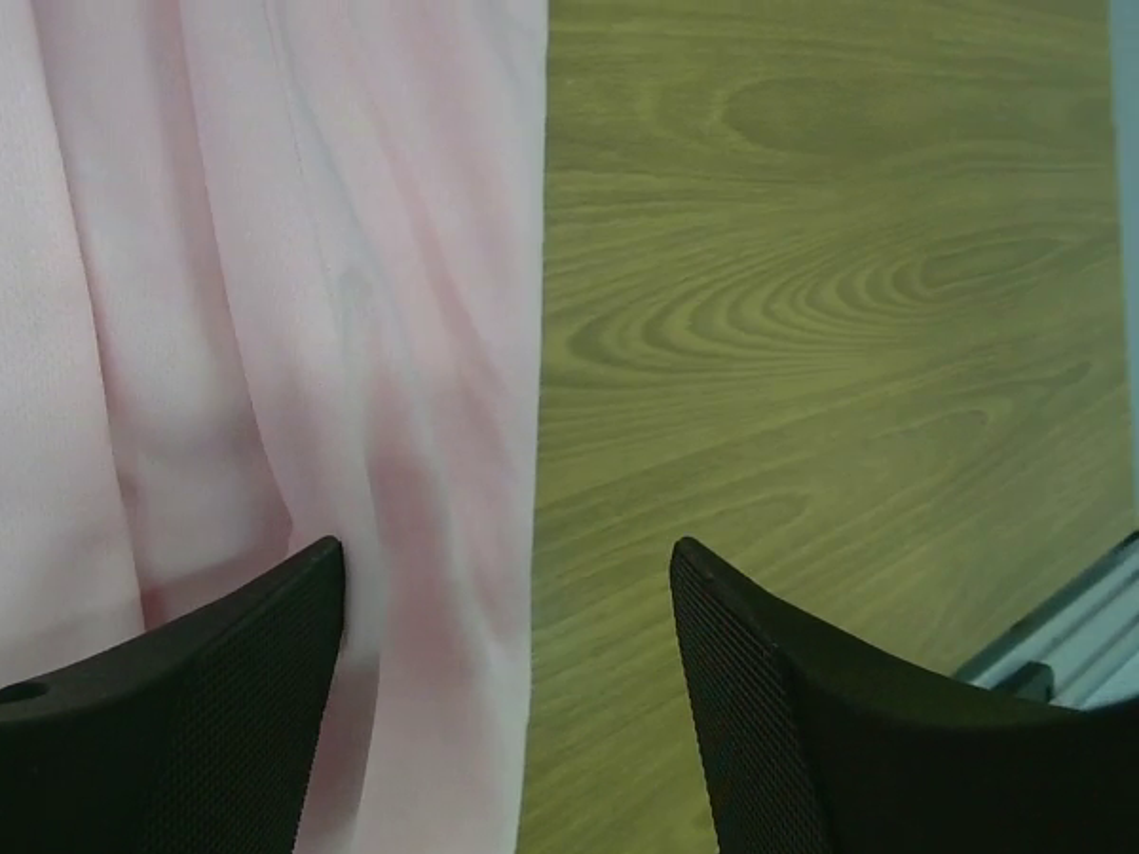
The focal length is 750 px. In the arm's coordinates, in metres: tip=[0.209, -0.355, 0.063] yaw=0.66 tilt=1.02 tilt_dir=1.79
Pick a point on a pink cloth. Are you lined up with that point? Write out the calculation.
Pink cloth: pixel (234, 228)
Going straight down, the gripper lands at: (412, 540)
Error right in the picture ≈ -0.043 m
Error up in the picture ≈ 0.069 m
Picture right, in the arm's axes = (cos(yaw), sin(yaw)) = (cos(0.66), sin(0.66)) = (0.790, 0.613)
Picture up, in the arm's axes = (-sin(yaw), cos(yaw)) = (-0.613, 0.790)
Move = error right * picture right + error up * picture up = -0.043 * (0.790, 0.613) + 0.069 * (-0.613, 0.790) = (-0.076, 0.028) m
New position = tip + move = (0.209, -0.355) + (-0.076, 0.028) = (0.133, -0.327) m
Distance to move = sqrt((-0.076)^2 + 0.028^2) = 0.081 m
Lined up (within 0.02 m)? 0.081 >= 0.02, so no
